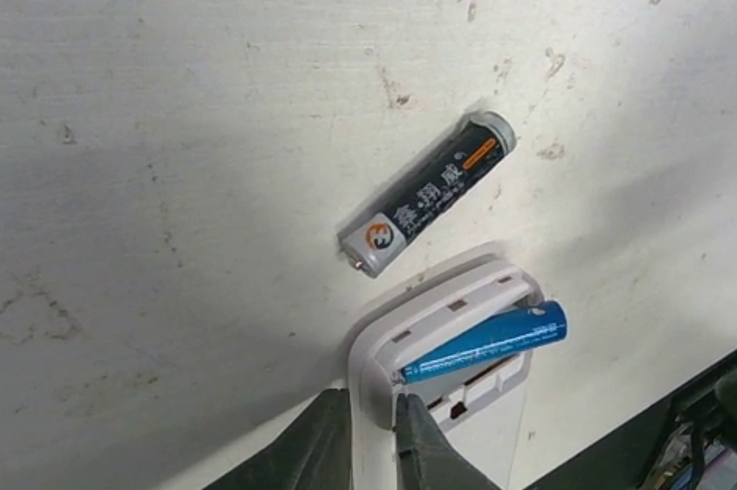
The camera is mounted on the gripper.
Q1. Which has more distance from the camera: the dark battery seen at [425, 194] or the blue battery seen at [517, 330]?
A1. The blue battery.

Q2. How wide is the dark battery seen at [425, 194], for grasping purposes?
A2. 1 cm.

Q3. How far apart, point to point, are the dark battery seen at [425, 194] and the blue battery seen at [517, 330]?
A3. 4 cm.

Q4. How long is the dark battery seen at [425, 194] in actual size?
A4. 4 cm.

